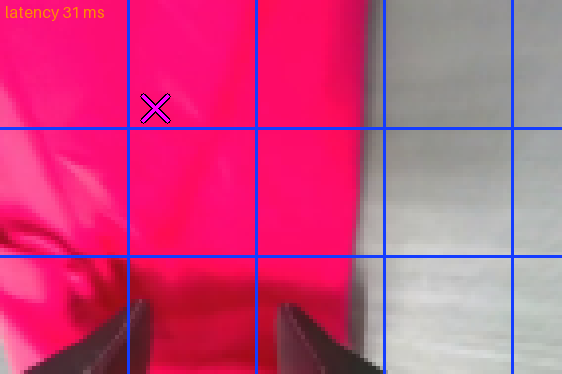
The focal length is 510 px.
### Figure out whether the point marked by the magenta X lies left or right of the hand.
For alignment with the point marked by the magenta X, the direction of travel is left.

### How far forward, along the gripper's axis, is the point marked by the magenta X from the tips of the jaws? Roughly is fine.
For the fingertips to be even with the point marked by the magenta X, the arm must advance 10 cm.

